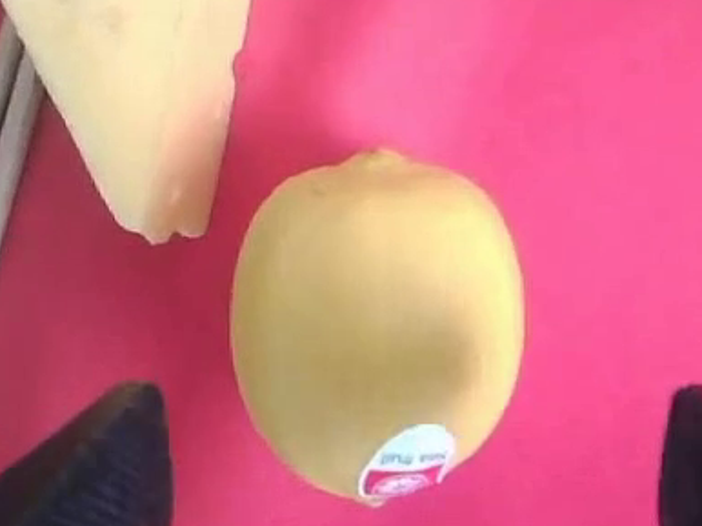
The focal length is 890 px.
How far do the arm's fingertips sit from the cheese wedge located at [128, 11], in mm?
114
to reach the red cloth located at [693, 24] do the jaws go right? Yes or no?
yes
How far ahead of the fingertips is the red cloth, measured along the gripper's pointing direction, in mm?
88
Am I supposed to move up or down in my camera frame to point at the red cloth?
up
